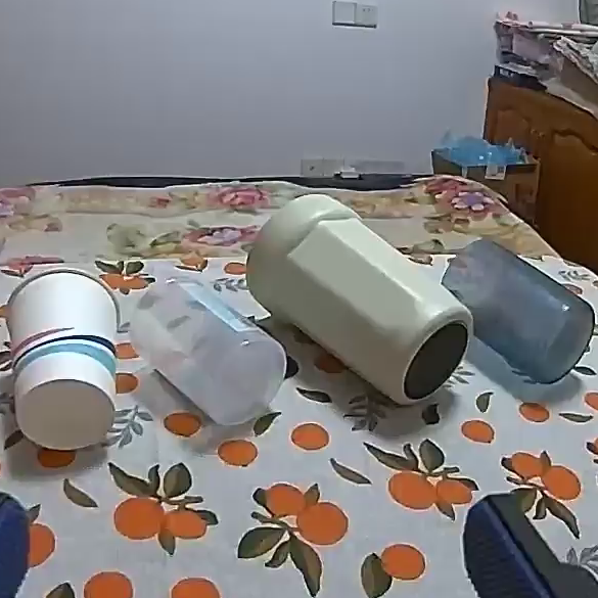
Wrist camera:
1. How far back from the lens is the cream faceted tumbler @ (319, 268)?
37.9 cm.
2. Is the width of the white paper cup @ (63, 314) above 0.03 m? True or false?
True.
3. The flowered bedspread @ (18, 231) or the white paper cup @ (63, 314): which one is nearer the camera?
The white paper cup.
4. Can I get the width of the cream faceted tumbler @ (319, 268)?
7.4 cm.
